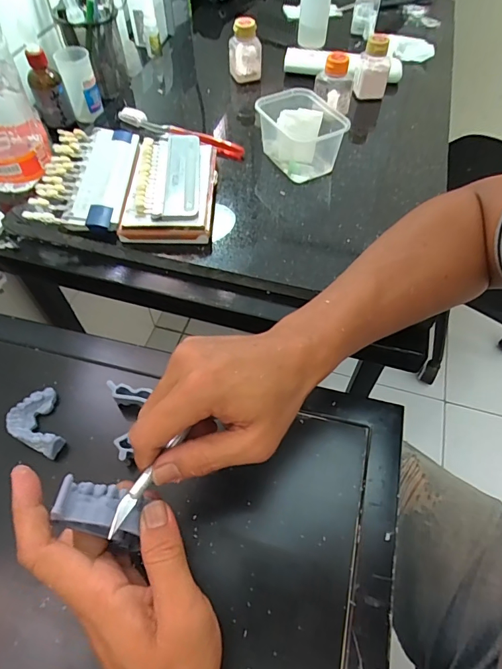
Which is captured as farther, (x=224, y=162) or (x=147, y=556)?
(x=224, y=162)

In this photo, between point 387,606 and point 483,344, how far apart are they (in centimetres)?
119.5

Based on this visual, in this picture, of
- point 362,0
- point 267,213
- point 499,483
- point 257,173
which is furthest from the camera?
point 499,483

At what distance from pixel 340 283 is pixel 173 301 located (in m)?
0.185

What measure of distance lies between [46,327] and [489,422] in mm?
1199

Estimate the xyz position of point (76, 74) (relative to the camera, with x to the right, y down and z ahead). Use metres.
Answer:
(-0.235, -0.350, 0.563)

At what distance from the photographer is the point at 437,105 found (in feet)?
2.018

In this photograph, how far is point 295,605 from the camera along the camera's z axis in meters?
0.317

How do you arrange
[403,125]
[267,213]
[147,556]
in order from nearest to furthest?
[147,556]
[267,213]
[403,125]

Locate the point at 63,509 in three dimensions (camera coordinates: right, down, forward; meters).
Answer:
(-0.111, 0.104, 0.242)

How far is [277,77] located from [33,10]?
373mm

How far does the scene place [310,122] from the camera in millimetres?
503

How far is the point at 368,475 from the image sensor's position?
0.372 m

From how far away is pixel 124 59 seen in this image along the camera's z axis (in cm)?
66.3

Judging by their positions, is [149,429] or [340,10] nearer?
[149,429]

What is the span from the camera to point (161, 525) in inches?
9.94

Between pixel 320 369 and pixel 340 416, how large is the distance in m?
0.128

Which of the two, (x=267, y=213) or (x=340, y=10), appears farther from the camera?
(x=340, y=10)

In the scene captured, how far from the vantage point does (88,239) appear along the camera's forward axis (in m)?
0.446

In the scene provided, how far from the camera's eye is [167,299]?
435 millimetres

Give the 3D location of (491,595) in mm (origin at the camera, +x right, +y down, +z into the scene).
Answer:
(254, 276, 424)

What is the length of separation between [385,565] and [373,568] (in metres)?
0.011

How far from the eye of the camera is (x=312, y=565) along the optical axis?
1.094 feet
